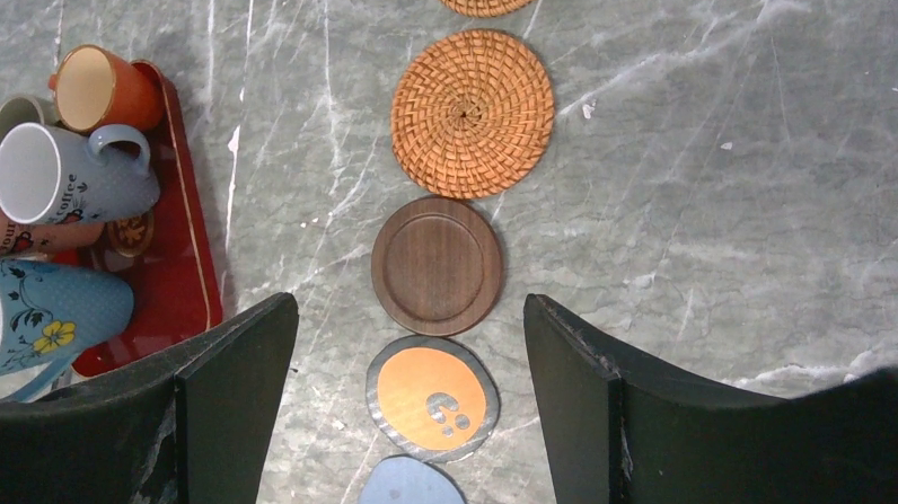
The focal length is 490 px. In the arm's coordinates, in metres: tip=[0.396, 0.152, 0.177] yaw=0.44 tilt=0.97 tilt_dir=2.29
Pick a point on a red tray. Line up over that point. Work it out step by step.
Red tray: pixel (151, 249)
Where the gripper would land: (520, 284)
Error right in the picture: about -0.308 m
Error up in the picture: about 0.024 m
Picture right, in the arm's axes = (cos(yaw), sin(yaw)) = (cos(0.44), sin(0.44)) = (0.905, 0.426)
Picture up, in the arm's axes = (-sin(yaw), cos(yaw)) = (-0.426, 0.905)
Move = error right * picture right + error up * picture up = -0.308 * (0.905, 0.426) + 0.024 * (-0.426, 0.905) = (-0.289, -0.109) m
Target = tip + move = (0.396, 0.152) + (-0.289, -0.109) = (0.107, 0.043) m
Length of the move = sqrt((-0.289)^2 + (-0.109)^2) = 0.309 m
Lined up to begin with (within 0.02 m)? 0.309 >= 0.02, so no
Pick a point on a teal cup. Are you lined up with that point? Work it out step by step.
Teal cup: pixel (38, 309)
Where the gripper would land: (520, 284)
Error right in the picture: about -0.316 m
Error up in the picture: about -0.020 m
Picture right, in the arm's axes = (cos(yaw), sin(yaw)) = (cos(0.44), sin(0.44)) = (0.905, 0.426)
Picture up, in the arm's axes = (-sin(yaw), cos(yaw)) = (-0.426, 0.905)
Move = error right * picture right + error up * picture up = -0.316 * (0.905, 0.426) + (-0.020) * (-0.426, 0.905) = (-0.277, -0.153) m
Target = tip + move = (0.396, 0.152) + (-0.277, -0.153) = (0.119, -0.001) m
Length of the move = sqrt((-0.277)^2 + (-0.153)^2) = 0.316 m
Lined up (within 0.02 m)? 0.316 >= 0.02, so no
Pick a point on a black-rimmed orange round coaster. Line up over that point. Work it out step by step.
Black-rimmed orange round coaster: pixel (431, 388)
Where the gripper would land: (520, 284)
Error right in the picture: about -0.058 m
Error up in the picture: about -0.069 m
Picture right, in the arm's axes = (cos(yaw), sin(yaw)) = (cos(0.44), sin(0.44)) = (0.905, 0.426)
Picture up, in the arm's axes = (-sin(yaw), cos(yaw)) = (-0.426, 0.905)
Move = error right * picture right + error up * picture up = -0.058 * (0.905, 0.426) + (-0.069) * (-0.426, 0.905) = (-0.023, -0.087) m
Target = tip + move = (0.396, 0.152) + (-0.023, -0.087) = (0.373, 0.065) m
Length of the move = sqrt((-0.023)^2 + (-0.087)^2) = 0.090 m
Lined up to begin with (within 0.02 m)? 0.090 >= 0.02, so no
